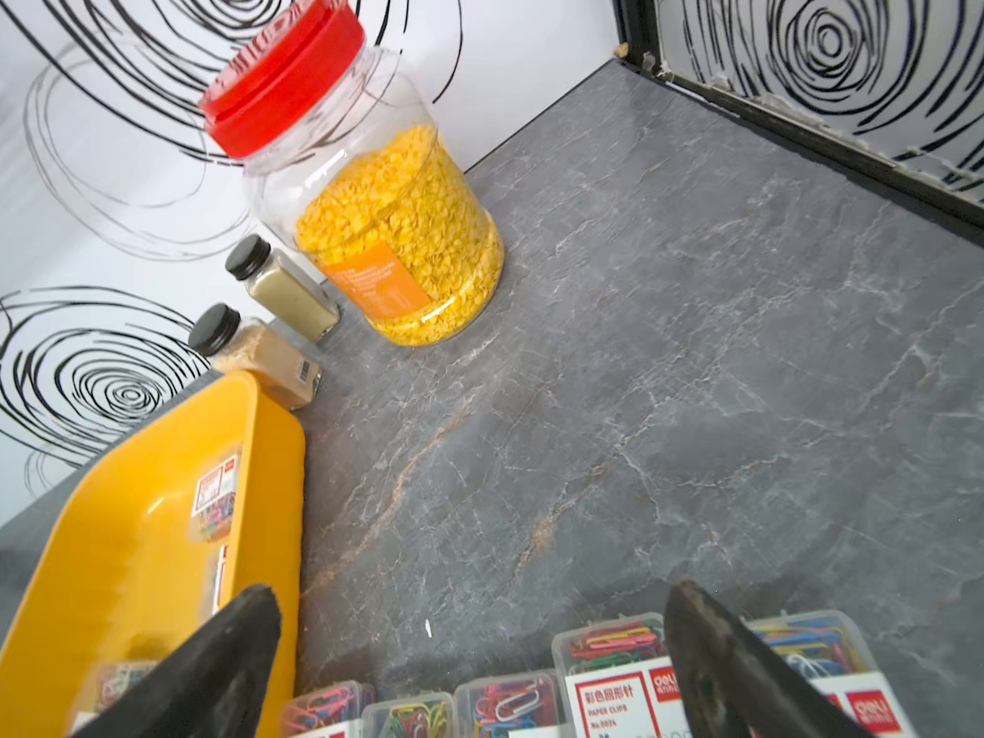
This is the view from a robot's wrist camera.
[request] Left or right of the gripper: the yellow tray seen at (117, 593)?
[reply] left
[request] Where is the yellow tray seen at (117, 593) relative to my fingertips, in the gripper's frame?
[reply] 32.3 cm left, then 24.9 cm down, then 18.5 cm forward
